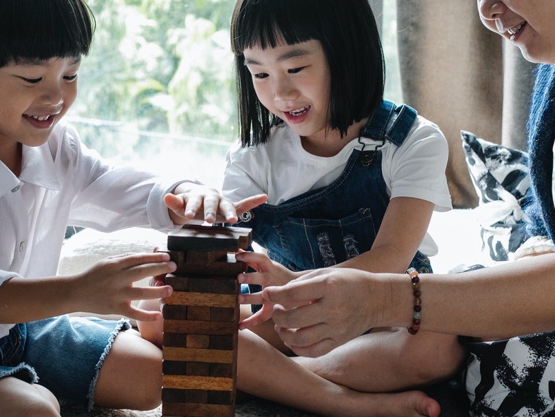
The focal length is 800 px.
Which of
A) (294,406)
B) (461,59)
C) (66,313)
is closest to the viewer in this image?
(66,313)

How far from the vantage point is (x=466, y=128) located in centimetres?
234

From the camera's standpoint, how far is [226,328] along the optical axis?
98 cm

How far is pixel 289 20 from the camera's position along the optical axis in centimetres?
137

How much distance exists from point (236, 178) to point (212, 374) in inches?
24.4

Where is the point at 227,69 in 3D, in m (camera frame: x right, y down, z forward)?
(-0.16, -0.44, 2.53)

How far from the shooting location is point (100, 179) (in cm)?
146

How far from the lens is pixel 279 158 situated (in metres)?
1.56

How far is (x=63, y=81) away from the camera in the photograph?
1.29 m

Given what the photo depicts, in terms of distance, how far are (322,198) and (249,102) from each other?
9.1 inches

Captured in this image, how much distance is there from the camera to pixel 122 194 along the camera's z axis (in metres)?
1.46

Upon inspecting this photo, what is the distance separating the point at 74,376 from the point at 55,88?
46cm

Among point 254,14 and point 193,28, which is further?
point 193,28

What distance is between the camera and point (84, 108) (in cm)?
253

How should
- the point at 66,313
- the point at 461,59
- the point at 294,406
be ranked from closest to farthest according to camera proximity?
the point at 66,313, the point at 294,406, the point at 461,59

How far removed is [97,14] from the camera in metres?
2.47

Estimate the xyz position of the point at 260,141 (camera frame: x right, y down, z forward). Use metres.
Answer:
(-0.03, -0.13, 1.56)

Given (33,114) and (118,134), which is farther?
(118,134)

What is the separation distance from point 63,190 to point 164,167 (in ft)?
3.73

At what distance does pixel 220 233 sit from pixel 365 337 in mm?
431

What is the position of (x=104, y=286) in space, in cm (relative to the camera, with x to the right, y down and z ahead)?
(-22, 10, 103)

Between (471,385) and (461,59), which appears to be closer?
(471,385)

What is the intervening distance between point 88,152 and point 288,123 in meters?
0.38
